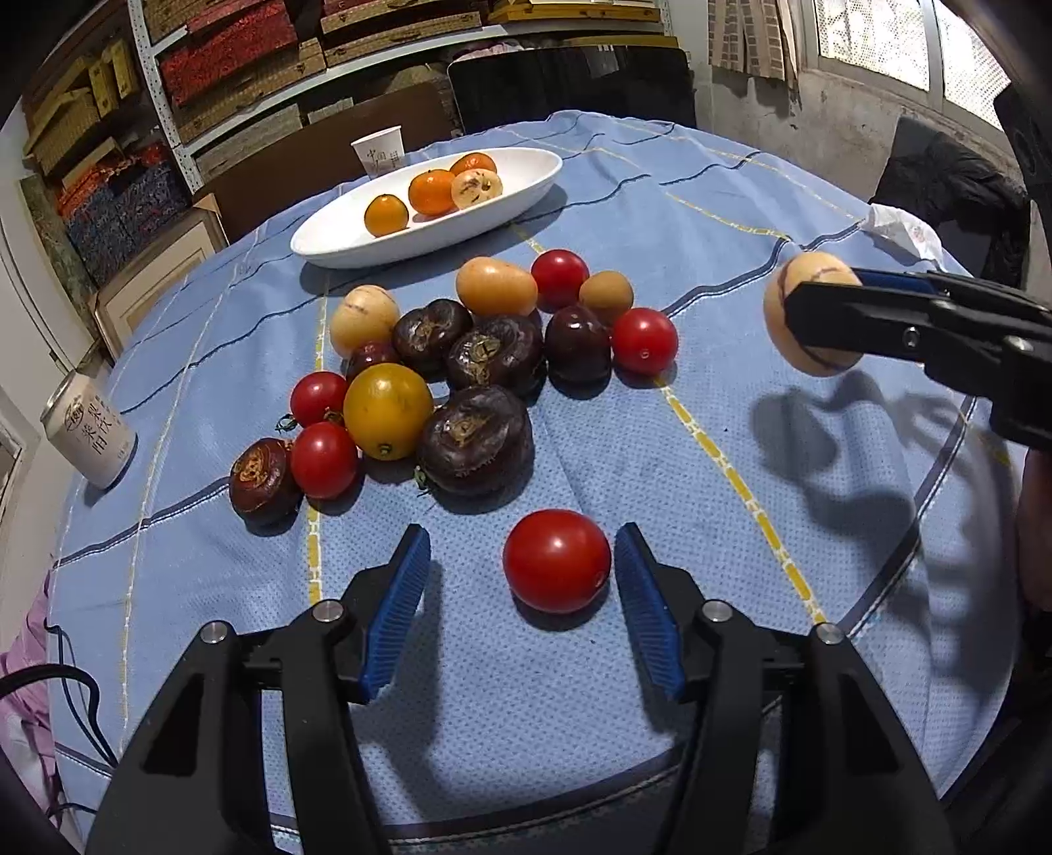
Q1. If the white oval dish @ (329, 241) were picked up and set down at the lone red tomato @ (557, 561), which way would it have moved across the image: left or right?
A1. Right

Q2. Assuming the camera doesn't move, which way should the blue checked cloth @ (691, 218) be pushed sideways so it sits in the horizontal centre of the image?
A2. Left

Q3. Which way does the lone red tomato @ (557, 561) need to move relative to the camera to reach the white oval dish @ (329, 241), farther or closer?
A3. Farther

